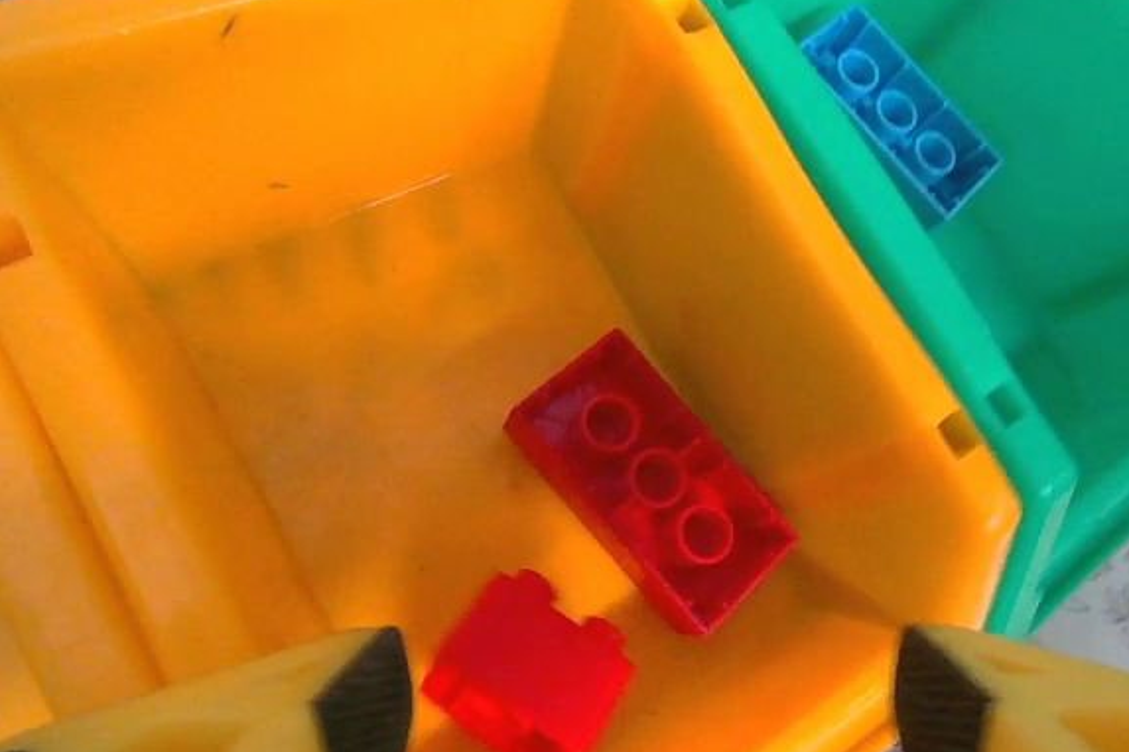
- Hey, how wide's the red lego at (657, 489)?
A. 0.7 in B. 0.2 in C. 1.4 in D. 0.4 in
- C
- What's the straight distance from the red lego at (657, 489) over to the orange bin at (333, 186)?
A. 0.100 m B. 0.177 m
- A
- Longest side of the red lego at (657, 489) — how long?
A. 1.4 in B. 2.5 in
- B
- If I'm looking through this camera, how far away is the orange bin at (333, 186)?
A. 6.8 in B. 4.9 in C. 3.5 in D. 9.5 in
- A
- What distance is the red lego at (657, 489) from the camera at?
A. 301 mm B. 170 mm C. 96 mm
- B
